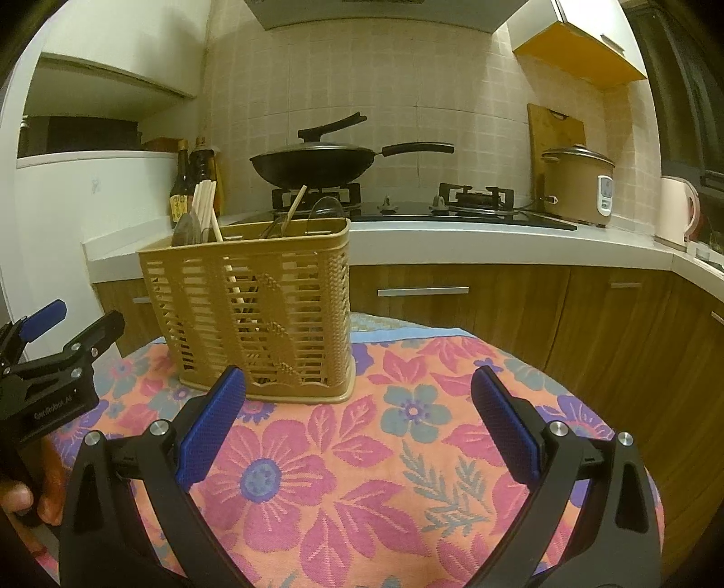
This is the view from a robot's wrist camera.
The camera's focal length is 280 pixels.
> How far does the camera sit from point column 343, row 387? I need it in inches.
9.2
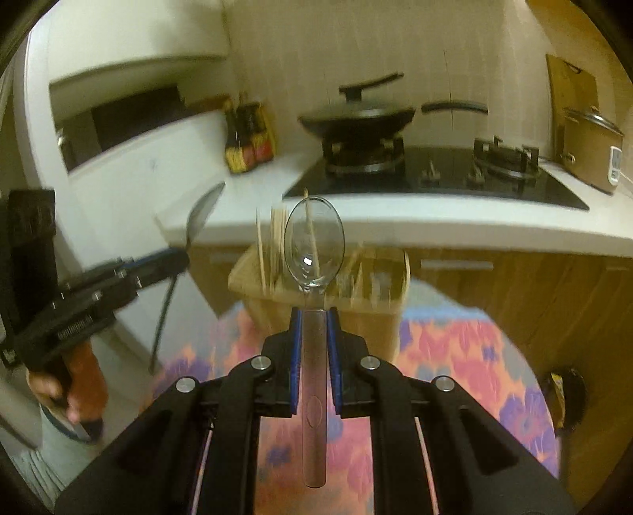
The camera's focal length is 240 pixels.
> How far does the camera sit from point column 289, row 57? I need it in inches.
27.3
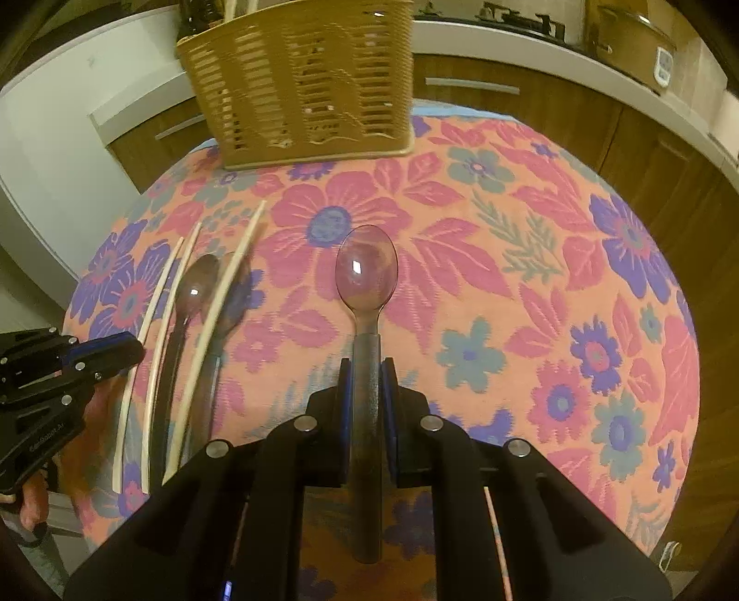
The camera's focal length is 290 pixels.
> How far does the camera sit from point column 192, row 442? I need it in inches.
4.5
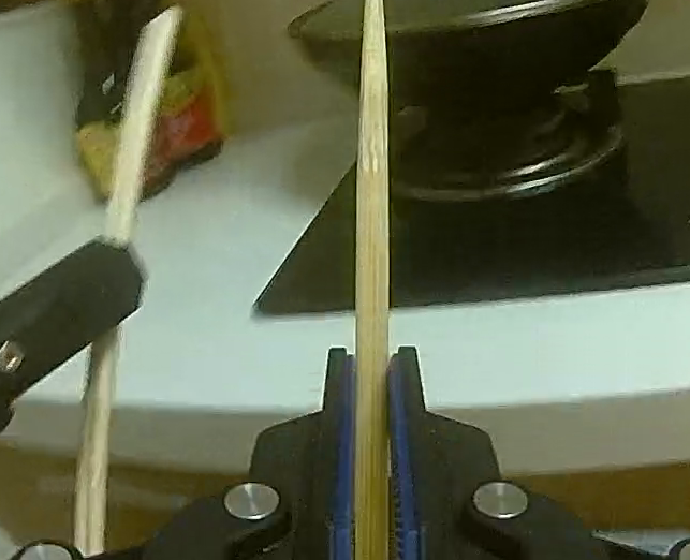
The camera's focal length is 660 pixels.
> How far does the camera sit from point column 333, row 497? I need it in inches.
3.2
